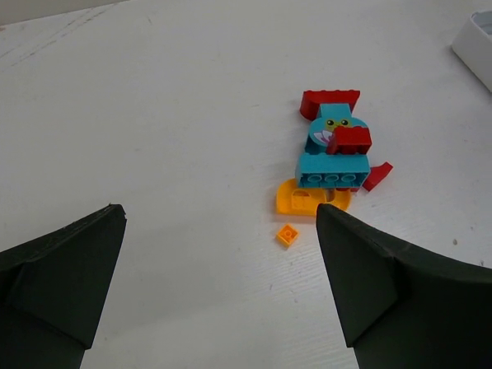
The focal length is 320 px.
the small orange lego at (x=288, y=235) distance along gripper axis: 7 cm.
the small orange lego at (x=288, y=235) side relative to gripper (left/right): Right.
